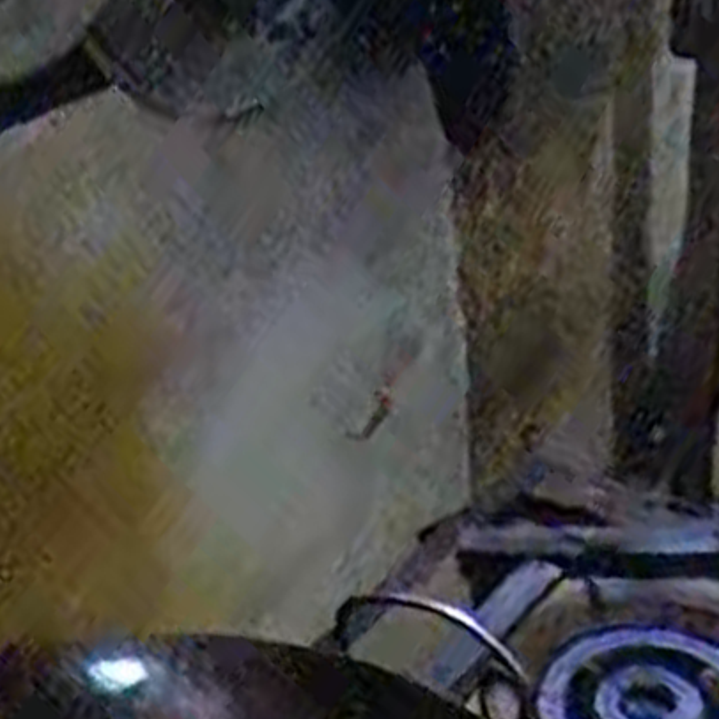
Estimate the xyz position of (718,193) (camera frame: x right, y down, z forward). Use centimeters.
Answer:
(61.0, -28.0, 232.9)

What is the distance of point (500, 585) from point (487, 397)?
226 mm

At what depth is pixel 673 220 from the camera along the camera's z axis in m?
2.363

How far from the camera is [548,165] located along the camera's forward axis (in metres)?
2.050

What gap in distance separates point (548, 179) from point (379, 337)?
39.0cm

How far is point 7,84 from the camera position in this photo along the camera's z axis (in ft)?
3.532

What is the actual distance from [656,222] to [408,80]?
0.820m

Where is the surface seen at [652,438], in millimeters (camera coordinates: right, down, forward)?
(505, 136, 2339)

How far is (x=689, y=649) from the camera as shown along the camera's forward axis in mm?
1450

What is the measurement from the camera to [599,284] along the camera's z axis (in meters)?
2.351

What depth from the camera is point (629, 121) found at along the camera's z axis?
2075 millimetres

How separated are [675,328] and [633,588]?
1.092m

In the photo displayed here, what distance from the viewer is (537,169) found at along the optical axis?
6.649 ft

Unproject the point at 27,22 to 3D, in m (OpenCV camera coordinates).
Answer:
(-0.246, -0.249, 1.024)

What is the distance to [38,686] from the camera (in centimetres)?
105.6

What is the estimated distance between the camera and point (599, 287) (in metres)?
2.351

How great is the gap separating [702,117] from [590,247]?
0.387 m

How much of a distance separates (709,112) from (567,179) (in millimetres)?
281
